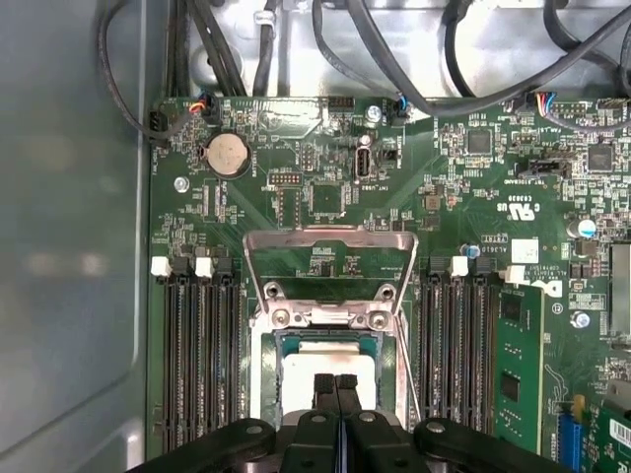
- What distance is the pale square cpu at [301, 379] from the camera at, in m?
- 0.174 meters
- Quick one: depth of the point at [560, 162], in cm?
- 17.7 centimeters
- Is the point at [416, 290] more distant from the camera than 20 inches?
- no
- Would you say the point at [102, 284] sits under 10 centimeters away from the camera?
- no
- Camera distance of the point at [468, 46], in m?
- 0.203 meters
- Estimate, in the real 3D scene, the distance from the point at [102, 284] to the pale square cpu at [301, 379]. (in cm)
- 9.3 centimeters
